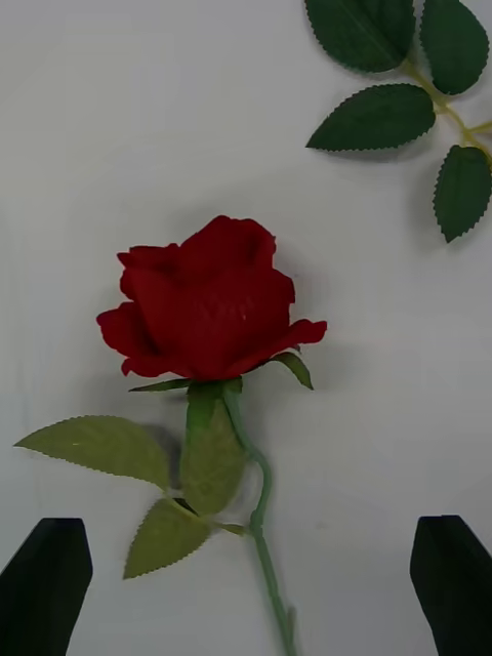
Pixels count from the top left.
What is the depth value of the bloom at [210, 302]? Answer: 5.8 in
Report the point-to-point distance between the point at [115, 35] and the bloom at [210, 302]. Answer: 6.5 in
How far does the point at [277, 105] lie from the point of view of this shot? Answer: 7.9 in
